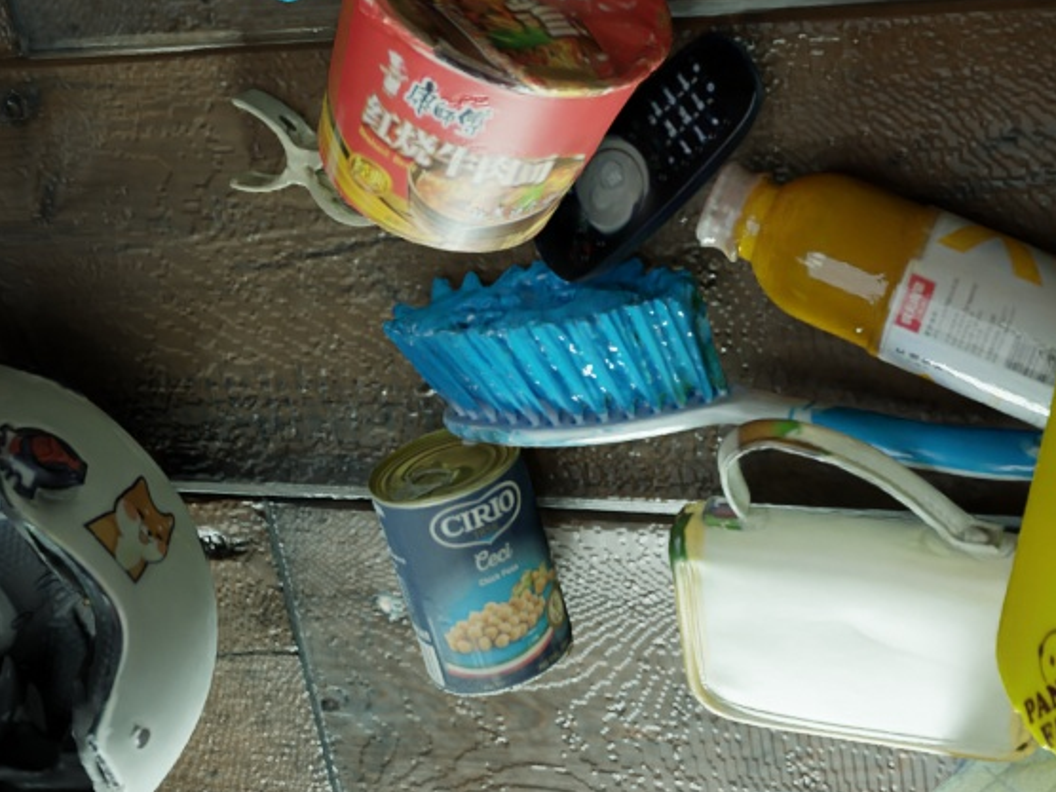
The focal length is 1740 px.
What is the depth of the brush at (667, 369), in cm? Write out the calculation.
Opposite edges: (434, 393), (1037, 435)
True size parallel to the image plane ≈ 26.7 cm
Size in the image = √((1037 − 434)² + (435 − 393)²) = 604 px
Depth = focal length × true size / size in the image = 1740 × 26.7 / 604 = 76.9 cm
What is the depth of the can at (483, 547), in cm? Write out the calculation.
Opposite edges: (429, 433), (512, 688)
True size parallel to the image plane ≈ 13.0 cm
Size in the image = √((512 − 429)² + (688 − 433)²) = 268 px
Depth = focal length × true size / size in the image = 1740 × 13.0 / 268 = 84.4 cm
